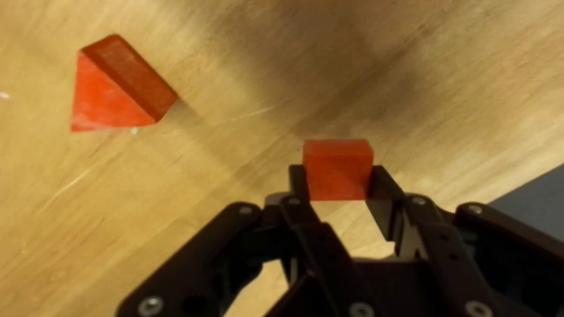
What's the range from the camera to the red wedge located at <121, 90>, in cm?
15.4 centimetres
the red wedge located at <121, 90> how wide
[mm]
47 millimetres
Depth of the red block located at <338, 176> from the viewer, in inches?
6.4 inches
